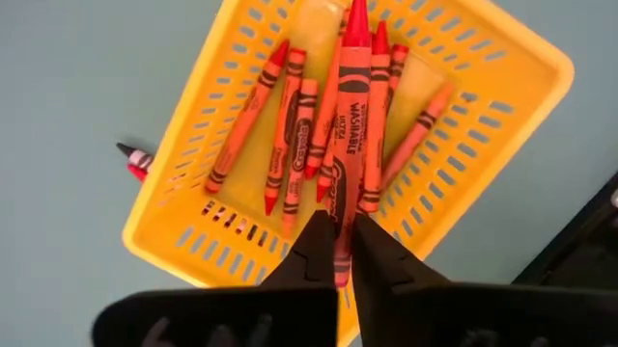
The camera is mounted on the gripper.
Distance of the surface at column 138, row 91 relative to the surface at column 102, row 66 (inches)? 0.9 inches.
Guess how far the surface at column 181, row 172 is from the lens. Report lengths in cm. 14.0 centimeters.
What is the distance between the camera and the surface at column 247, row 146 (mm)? 171 millimeters.
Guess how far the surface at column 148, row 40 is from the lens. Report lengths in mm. 161 millimeters.
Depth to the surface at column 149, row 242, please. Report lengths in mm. 138 millimeters.
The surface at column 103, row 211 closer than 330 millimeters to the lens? Yes.
